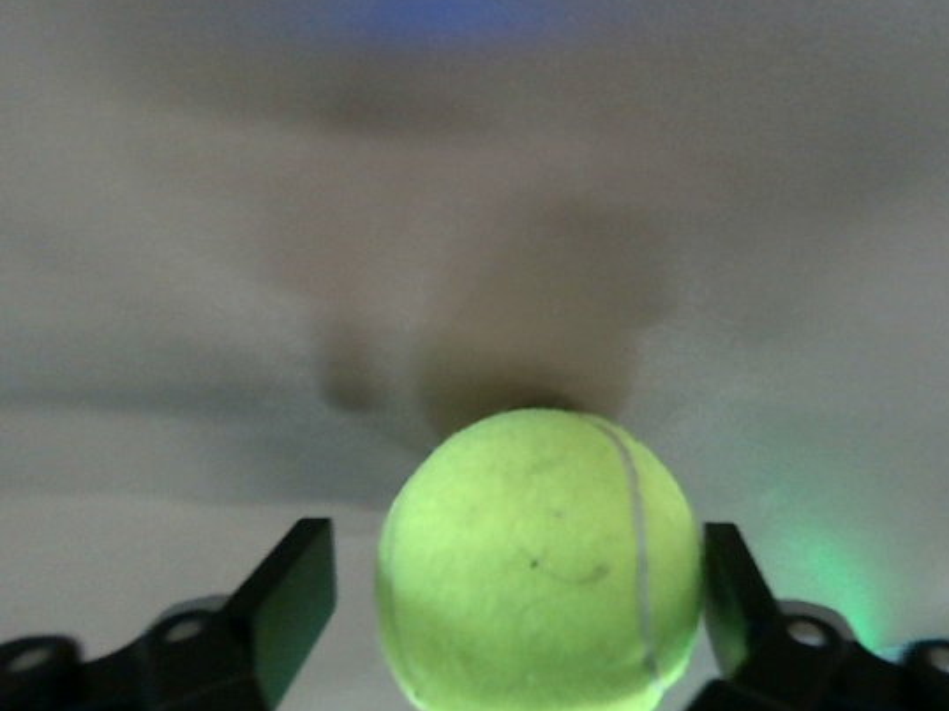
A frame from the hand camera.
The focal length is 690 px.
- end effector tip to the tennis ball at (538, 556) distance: 1.9 inches
